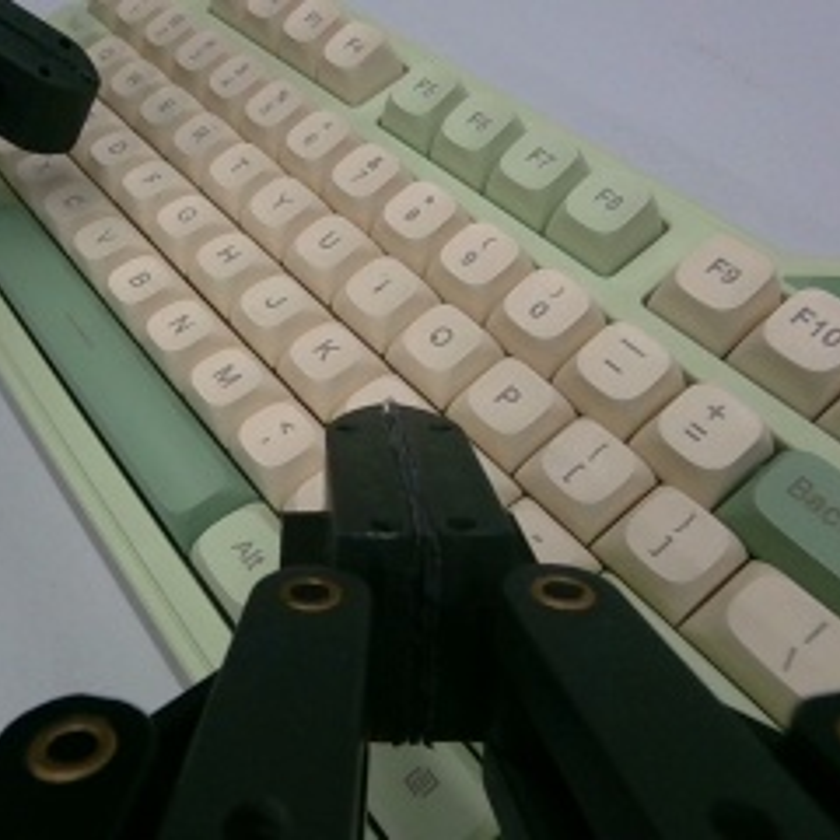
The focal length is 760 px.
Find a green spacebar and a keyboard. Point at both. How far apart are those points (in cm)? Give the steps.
Green spacebar: pixel (190, 481), depth ≈ 14.7 cm
Keyboard: pixel (320, 236), depth ≈ 17.4 cm
Offset across the image ≈ 5.9 cm
Depth offset = 17.4 − 14.7 = 2.7 cm
Straight-line distance = √(offset across the image² + depth offset²) = √(5.9² + 2.7²) = 6.5 cm
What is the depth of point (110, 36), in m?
0.236
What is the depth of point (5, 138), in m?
0.178
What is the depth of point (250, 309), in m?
0.167
